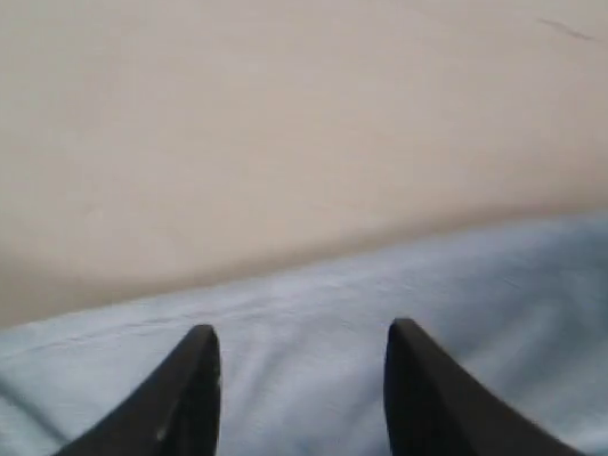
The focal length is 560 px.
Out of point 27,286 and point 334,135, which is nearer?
point 334,135

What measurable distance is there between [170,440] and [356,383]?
0.25 metres

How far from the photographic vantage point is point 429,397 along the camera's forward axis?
0.09m

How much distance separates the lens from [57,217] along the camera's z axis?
435 millimetres

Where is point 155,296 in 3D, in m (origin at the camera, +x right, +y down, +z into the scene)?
(-0.101, 0.047, 0.384)

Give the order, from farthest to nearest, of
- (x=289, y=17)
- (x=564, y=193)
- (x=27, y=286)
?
(x=27, y=286) > (x=289, y=17) > (x=564, y=193)

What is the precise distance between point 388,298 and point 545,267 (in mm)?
81

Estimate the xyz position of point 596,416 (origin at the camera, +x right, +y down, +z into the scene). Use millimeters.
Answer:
(129, 83, 254)

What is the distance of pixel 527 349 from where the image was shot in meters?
0.27

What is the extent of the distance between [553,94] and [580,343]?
0.12 meters

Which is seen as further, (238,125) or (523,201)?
(238,125)

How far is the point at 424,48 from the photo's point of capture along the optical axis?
0.946ft

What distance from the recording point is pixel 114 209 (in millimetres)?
404

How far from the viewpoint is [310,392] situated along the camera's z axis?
1.091 feet

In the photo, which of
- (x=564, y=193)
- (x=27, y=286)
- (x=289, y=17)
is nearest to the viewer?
(x=564, y=193)

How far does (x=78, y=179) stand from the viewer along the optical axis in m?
0.42

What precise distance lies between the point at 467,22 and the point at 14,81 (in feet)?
1.19

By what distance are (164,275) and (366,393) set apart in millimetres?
158

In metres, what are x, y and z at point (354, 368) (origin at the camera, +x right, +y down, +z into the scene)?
(0.028, 0.079, 0.317)

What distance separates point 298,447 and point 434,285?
0.435ft

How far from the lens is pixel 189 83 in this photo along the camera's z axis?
0.37m

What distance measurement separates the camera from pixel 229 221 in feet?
1.17
